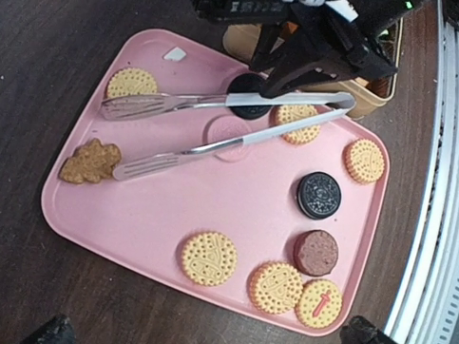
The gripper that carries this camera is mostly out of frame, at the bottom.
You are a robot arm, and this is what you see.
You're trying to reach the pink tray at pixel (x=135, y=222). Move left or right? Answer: left
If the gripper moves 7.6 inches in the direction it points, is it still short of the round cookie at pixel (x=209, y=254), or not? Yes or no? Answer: no
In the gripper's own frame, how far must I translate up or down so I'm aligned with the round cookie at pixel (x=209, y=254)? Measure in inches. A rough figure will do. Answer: down: 3 inches
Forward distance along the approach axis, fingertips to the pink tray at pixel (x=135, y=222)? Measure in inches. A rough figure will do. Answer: ~6 inches
